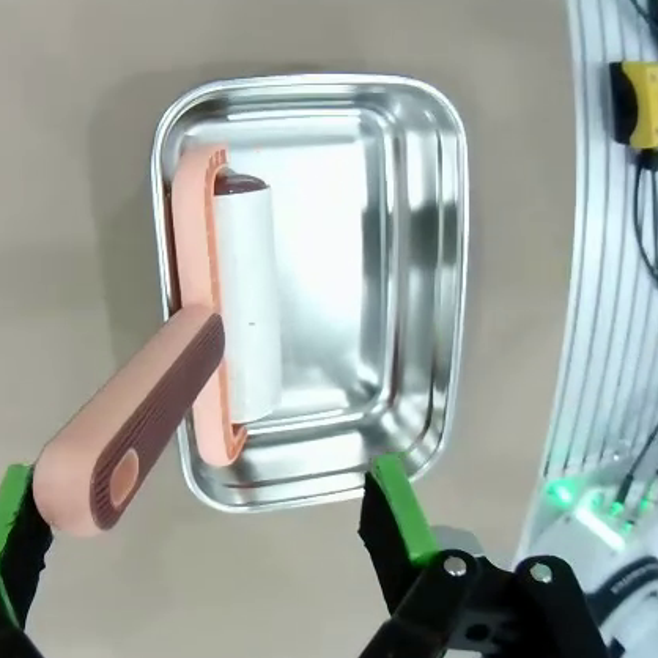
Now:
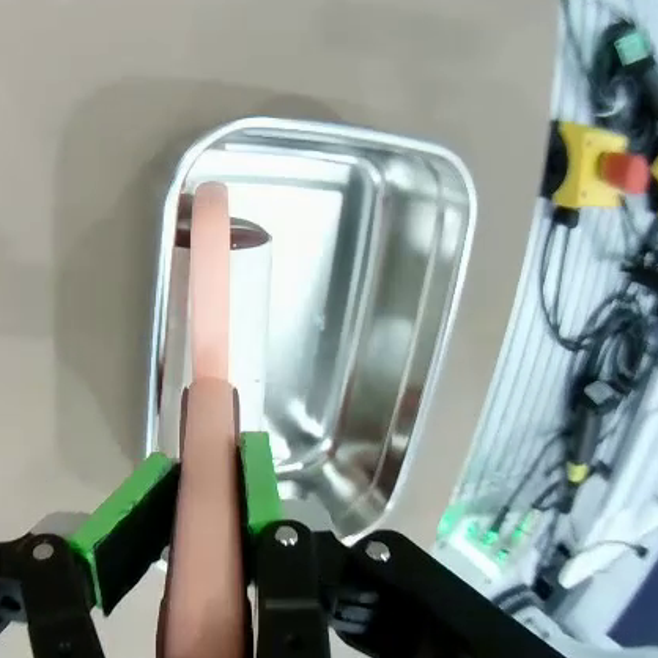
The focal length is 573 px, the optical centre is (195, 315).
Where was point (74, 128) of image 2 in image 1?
[98, 125]
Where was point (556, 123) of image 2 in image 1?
[619, 64]
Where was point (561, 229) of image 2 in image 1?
[648, 174]
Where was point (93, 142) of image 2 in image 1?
[115, 134]
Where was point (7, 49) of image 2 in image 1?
[32, 71]
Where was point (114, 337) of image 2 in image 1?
[160, 301]
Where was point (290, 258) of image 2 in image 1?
[321, 215]
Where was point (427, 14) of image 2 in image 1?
out of view
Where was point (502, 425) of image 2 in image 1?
[619, 389]
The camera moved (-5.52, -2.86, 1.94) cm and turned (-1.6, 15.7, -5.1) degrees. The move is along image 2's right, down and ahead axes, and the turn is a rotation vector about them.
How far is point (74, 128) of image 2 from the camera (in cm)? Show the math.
Match in image 1: (98, 125)
Lens distortion: too large to triangulate
Estimated depth ≈ 20.4 cm
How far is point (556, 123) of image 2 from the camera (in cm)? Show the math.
Match in image 1: (619, 64)
Lens distortion: too large to triangulate
Estimated depth ≈ 44.8 cm
